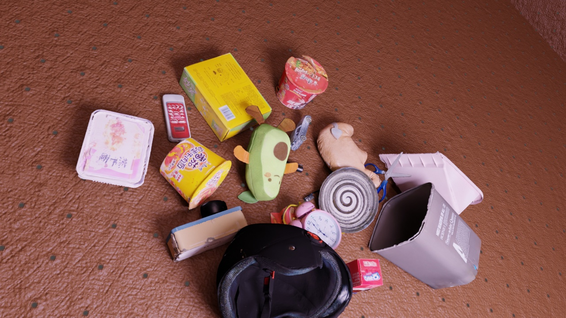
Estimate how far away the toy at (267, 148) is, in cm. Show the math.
Edges: (254, 105), (254, 203)
True size ≈ 24.9 cm
Size in pixels = 203 - 105 = 98 px
Focal length ≈ 410 px
Distance from the camera = focal length · true size / size in pixels = 410 · 24.9 / 98 = 104.2 cm
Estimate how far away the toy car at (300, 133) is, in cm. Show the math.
Edges: (311, 118), (290, 148)
True size ≈ 10.4 cm
Size in pixels = √((311 - 290)² + (148 - 118)²) = 37 px
Distance from the camera = focal length · true size / size in pixels = 410 · 10.4 / 37 = 115.2 cm
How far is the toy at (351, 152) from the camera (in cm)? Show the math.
Edges: (341, 122), (376, 187)
True size ≈ 21.4 cm
Size in pixels = √((376 - 341)² + (187 - 122)²) = 74 px
Distance from the camera = focal length · true size / size in pixels = 410 · 21.4 / 74 = 118.6 cm
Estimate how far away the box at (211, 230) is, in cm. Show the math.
Edges: (168, 247), (245, 218)
True size ≈ 18.2 cm
Size in pixels = √((245 - 168)² + (247 - 218)²) = 82 px
Distance from the camera = focal length · true size / size in pixels = 410 · 18.2 / 82 = 91.0 cm
